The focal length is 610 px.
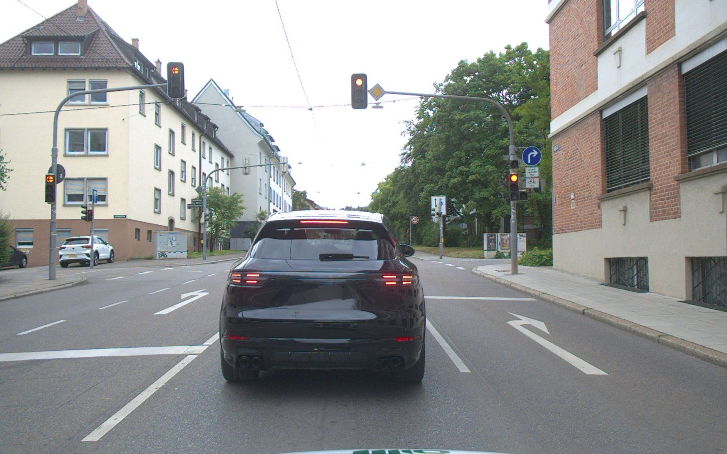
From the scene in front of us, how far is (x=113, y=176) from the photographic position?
121ft

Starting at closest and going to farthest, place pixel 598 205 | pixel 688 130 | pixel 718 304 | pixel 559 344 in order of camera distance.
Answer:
pixel 559 344 → pixel 718 304 → pixel 688 130 → pixel 598 205

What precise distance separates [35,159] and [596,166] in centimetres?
3329

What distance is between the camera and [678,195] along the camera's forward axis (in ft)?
40.7

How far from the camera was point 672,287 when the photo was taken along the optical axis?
497 inches

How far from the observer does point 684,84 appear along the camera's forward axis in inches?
483

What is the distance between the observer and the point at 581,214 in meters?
17.7

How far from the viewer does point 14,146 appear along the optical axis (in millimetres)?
36824

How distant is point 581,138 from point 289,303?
14382mm

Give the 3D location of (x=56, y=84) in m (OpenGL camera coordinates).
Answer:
(-18.98, 8.04, -37.12)

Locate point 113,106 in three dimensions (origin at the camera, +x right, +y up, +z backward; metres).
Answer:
(-15.56, 6.76, -37.15)

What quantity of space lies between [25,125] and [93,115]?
405cm

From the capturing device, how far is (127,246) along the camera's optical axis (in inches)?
1447

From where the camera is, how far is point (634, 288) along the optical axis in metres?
14.2

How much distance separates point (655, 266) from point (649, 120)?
10.2ft

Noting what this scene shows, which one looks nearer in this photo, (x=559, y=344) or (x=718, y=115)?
(x=559, y=344)

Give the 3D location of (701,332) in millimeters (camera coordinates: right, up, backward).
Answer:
(4660, -1457, -8581)

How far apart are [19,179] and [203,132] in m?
19.6

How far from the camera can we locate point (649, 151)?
13854 mm

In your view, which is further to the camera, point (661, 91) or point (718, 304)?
point (661, 91)

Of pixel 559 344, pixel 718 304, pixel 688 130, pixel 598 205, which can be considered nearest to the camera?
pixel 559 344

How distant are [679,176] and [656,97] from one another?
210 cm
